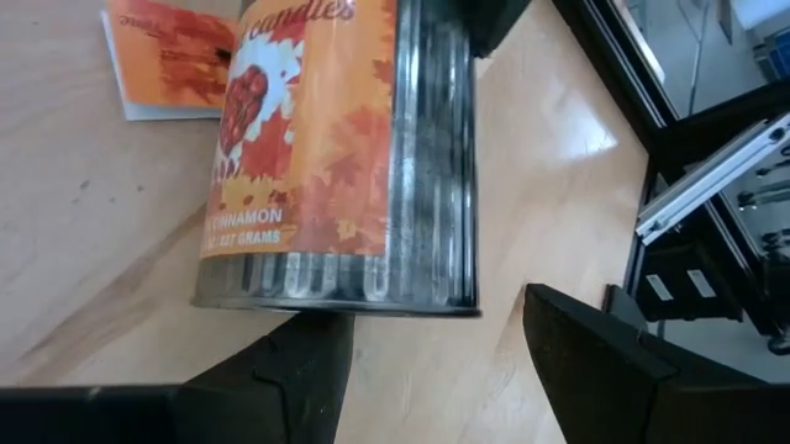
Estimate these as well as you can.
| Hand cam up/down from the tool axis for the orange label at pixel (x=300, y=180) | up |
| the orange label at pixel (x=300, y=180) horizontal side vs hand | left |
